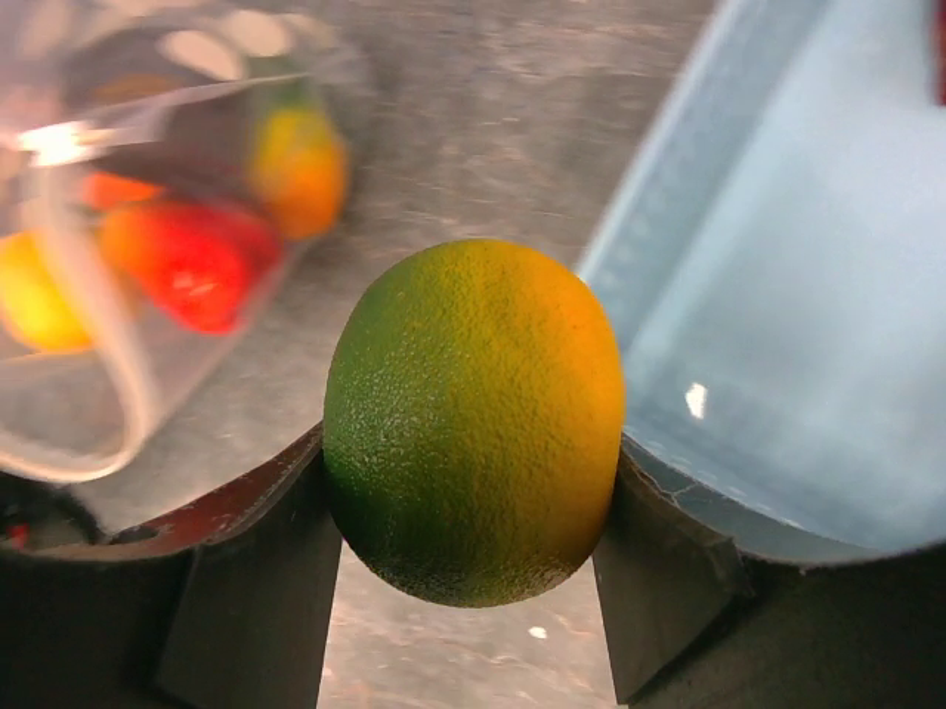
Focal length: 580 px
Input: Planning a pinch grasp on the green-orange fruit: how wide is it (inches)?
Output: 2.2 in
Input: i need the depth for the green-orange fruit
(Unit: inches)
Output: 3.8 in
